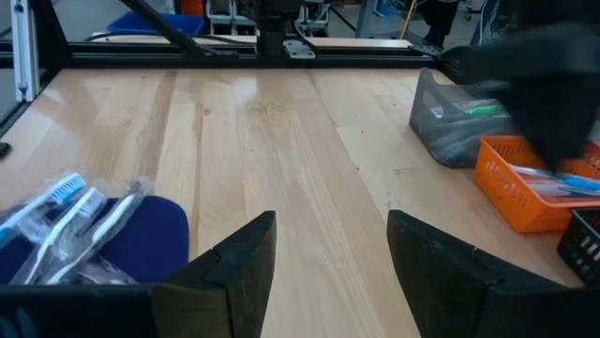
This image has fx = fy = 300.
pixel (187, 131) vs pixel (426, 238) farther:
pixel (187, 131)
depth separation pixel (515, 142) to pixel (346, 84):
20.1 centimetres
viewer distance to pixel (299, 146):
40.1 centimetres
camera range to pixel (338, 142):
41.8 centimetres
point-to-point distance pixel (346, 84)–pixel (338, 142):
19.1 centimetres
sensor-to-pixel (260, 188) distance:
33.7 centimetres
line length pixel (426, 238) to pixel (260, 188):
26.8 centimetres
